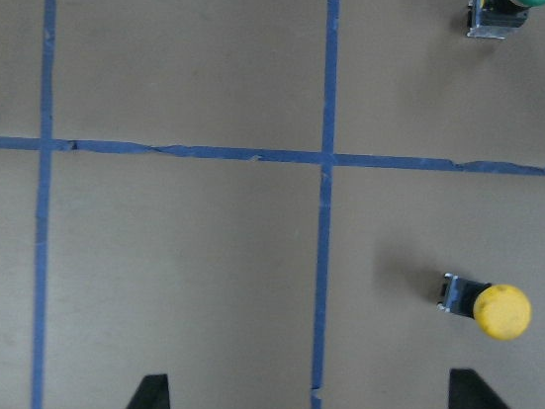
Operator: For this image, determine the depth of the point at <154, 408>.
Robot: 12.7 cm
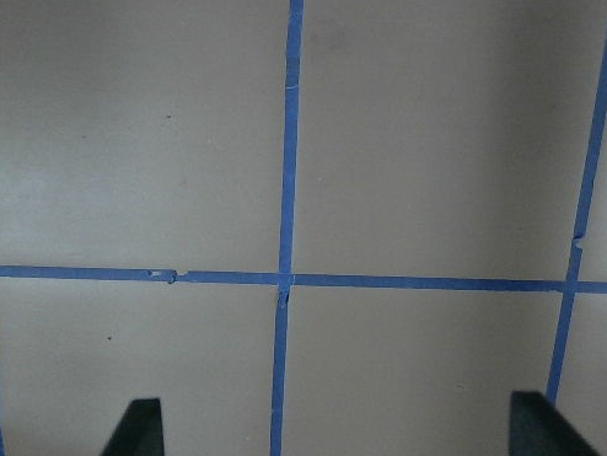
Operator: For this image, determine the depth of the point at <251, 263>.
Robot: 46.7 cm
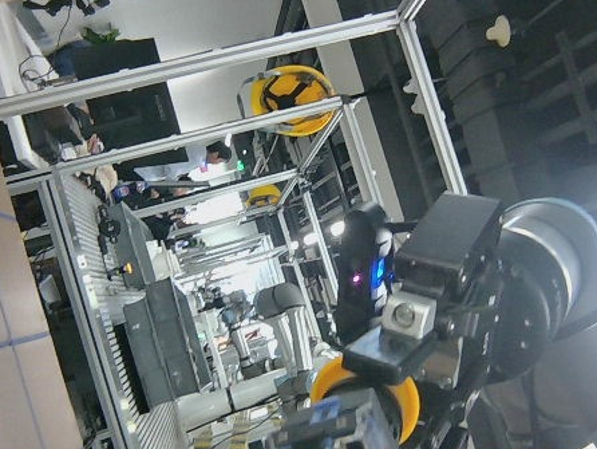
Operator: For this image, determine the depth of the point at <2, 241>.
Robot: 111.1 cm
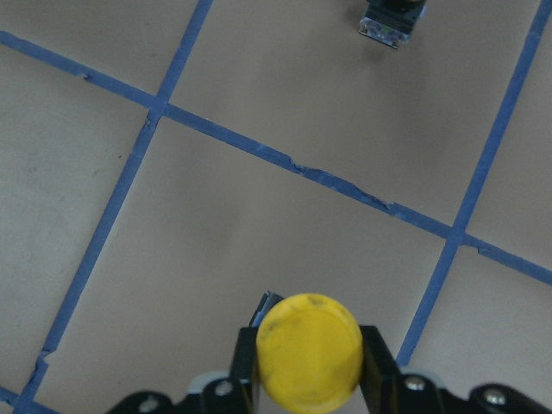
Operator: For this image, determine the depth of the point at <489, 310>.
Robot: 29.1 cm
